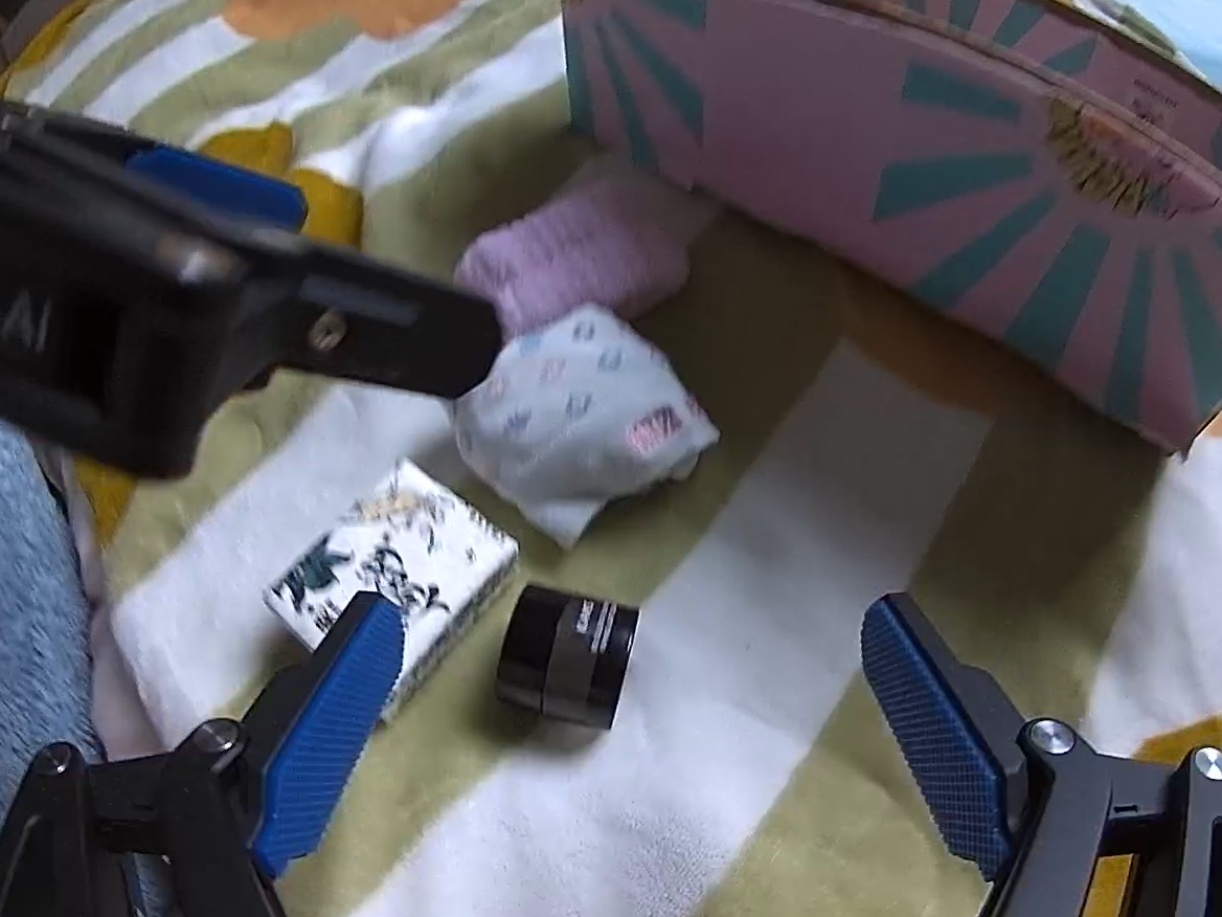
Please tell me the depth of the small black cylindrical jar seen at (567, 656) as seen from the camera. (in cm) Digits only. 14.8
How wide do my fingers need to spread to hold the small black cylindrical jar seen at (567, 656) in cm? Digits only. 3.1
